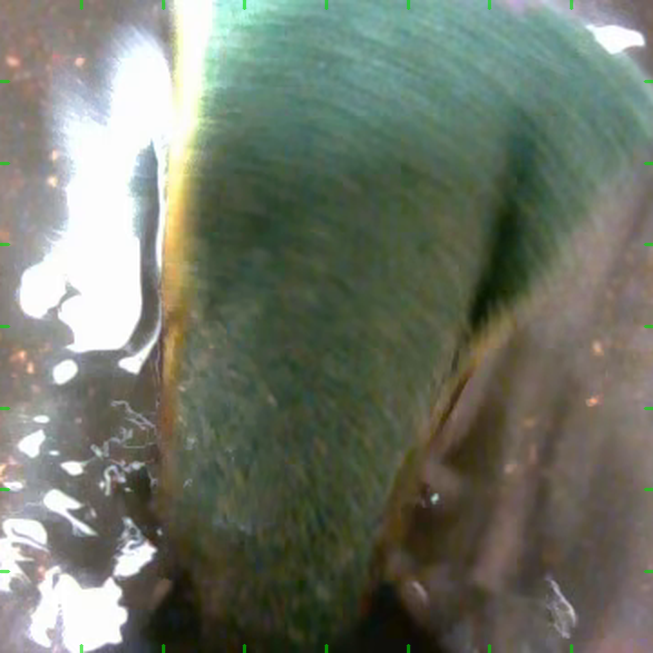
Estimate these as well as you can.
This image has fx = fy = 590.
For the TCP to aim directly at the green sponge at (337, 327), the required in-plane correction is 0.3 inches to the right and 1.4 inches up.
